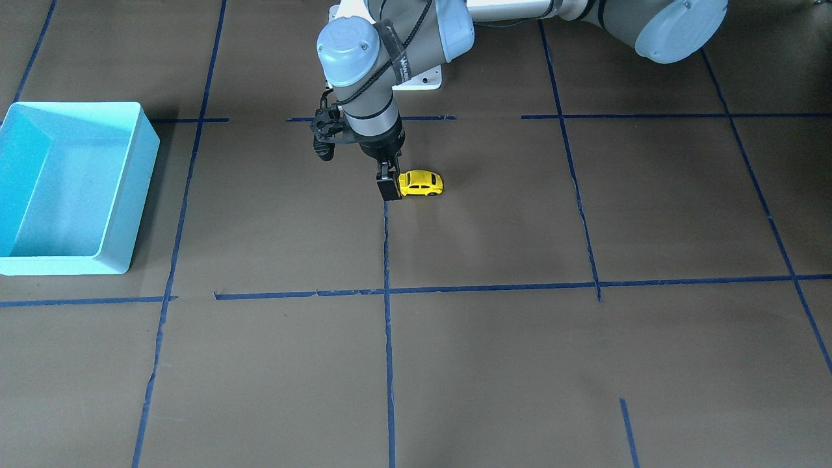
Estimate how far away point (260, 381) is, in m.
0.757
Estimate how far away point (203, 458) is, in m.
0.710
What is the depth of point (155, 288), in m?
0.816
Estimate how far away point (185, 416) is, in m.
0.731
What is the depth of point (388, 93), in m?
0.601
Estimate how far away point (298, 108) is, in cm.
100.0
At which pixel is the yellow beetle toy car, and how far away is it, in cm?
(411, 182), 89.4 cm
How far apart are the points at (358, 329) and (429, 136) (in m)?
0.440
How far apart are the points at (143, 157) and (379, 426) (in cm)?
67.2
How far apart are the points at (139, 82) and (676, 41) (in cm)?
106.9
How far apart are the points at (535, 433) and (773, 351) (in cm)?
47.1
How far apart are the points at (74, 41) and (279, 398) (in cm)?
96.8
